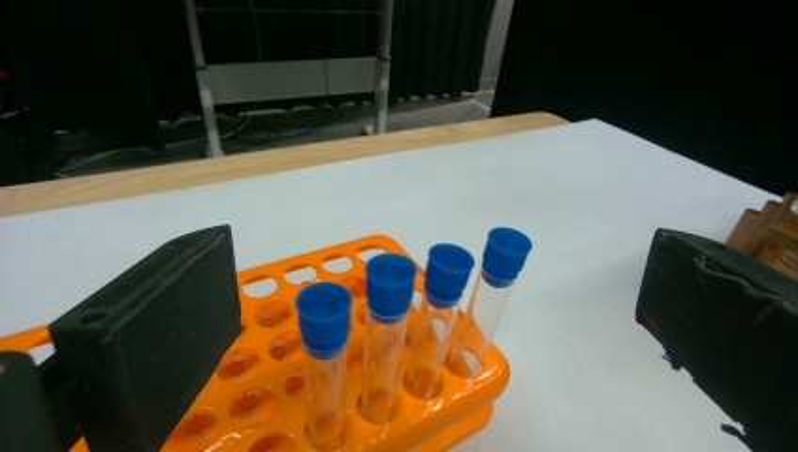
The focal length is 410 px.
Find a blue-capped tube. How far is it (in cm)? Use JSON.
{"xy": [509, 247], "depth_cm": 15.0}
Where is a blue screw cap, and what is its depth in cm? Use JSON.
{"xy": [450, 264], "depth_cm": 14.1}
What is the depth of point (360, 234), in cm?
34.6
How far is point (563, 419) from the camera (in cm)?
22.3
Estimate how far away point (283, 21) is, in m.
1.831
